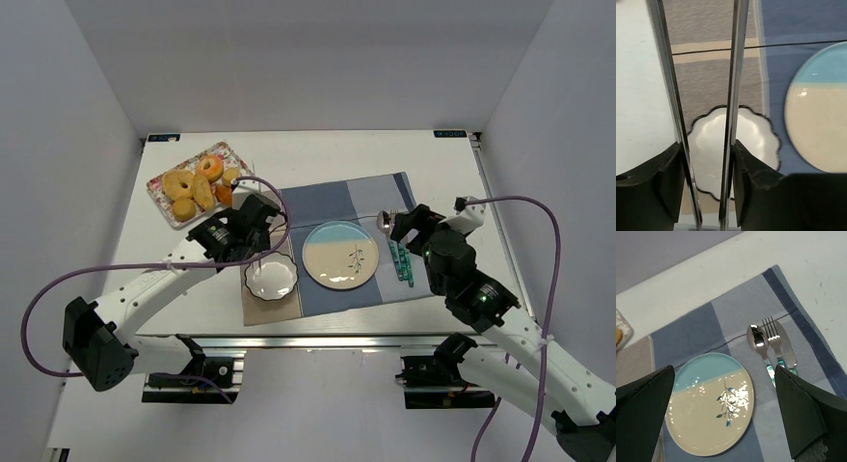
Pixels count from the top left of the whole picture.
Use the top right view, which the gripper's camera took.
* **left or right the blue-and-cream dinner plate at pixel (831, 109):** Right.
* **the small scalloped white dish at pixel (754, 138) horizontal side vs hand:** Right.
